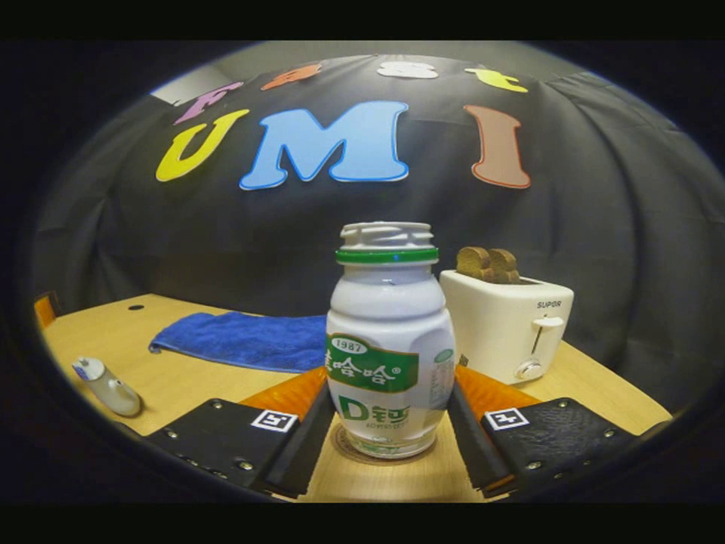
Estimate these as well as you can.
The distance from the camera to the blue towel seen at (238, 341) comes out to 0.282 m.
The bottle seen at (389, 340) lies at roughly 0.078 m from the camera.
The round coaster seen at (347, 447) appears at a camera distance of 0.124 m.
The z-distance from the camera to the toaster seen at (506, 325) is 0.191 m.
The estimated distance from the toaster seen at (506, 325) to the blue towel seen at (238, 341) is 0.346 m.
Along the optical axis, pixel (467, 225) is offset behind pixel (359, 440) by 0.282 m.
